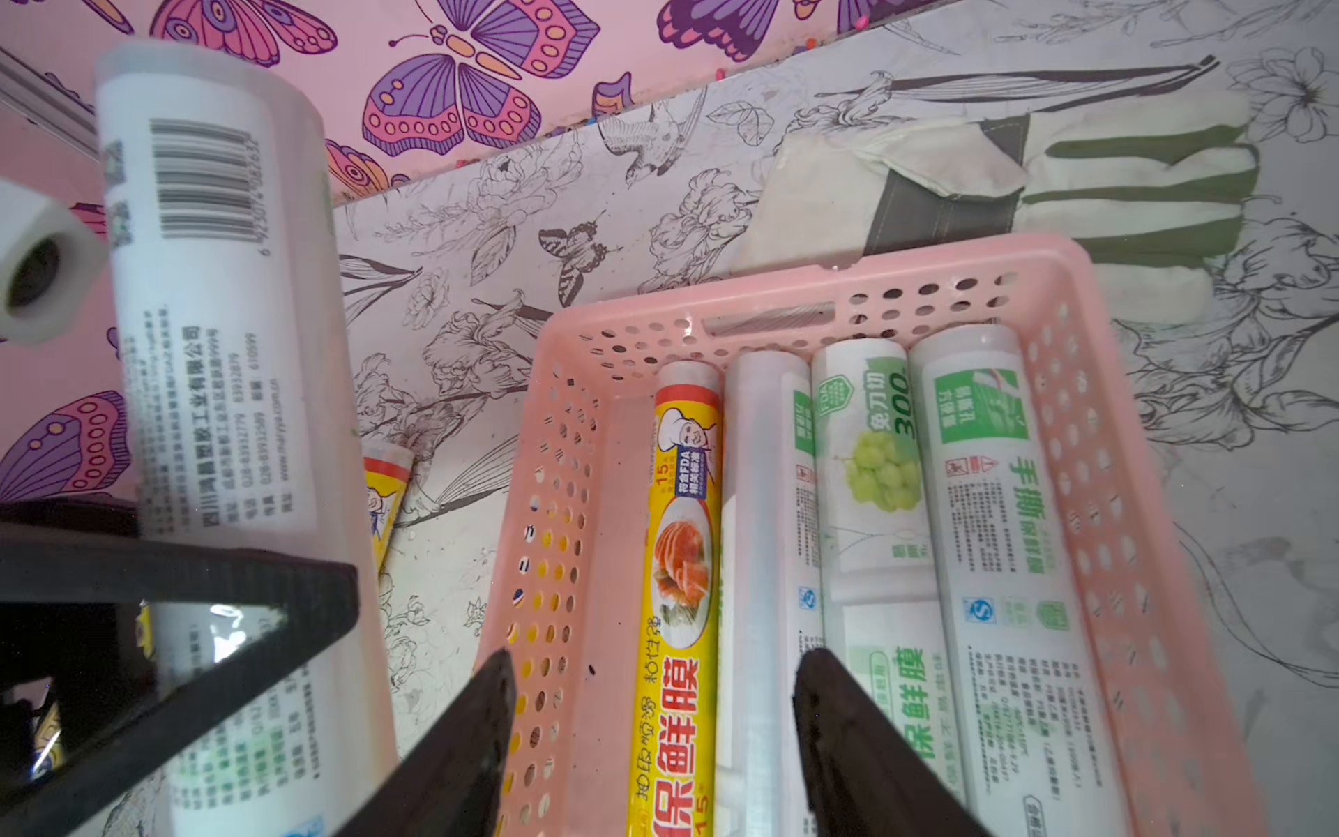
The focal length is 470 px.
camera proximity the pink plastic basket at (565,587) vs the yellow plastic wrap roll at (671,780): the yellow plastic wrap roll
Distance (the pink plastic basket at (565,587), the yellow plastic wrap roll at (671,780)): 99 mm
